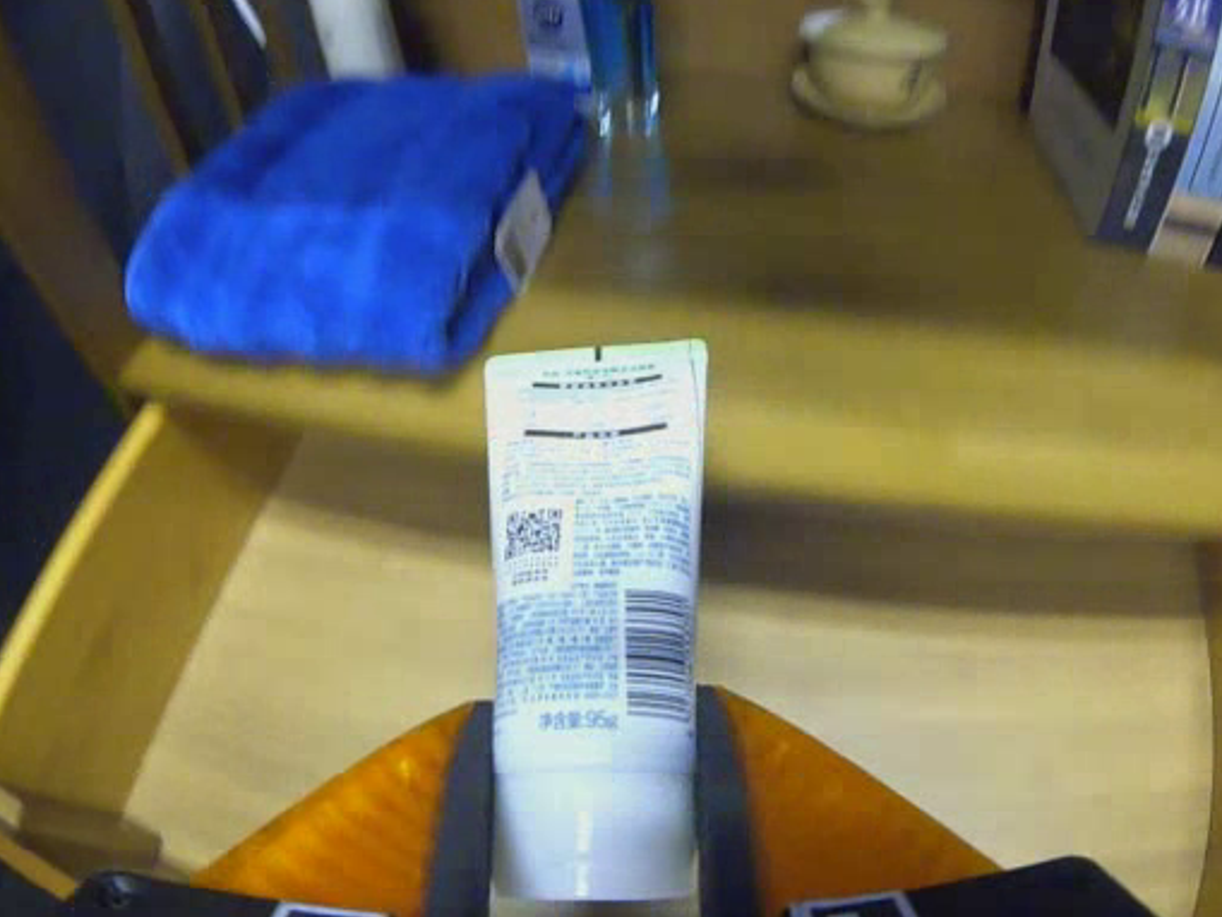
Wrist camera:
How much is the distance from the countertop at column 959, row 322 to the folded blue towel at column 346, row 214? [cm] 24.2 centimetres
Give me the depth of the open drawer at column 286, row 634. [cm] 32.0 centimetres
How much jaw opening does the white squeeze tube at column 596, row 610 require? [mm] 35 millimetres
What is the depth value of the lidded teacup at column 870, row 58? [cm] 36.0 centimetres
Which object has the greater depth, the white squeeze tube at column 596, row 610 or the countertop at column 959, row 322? The countertop
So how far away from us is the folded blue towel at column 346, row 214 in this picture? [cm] 28.4 centimetres
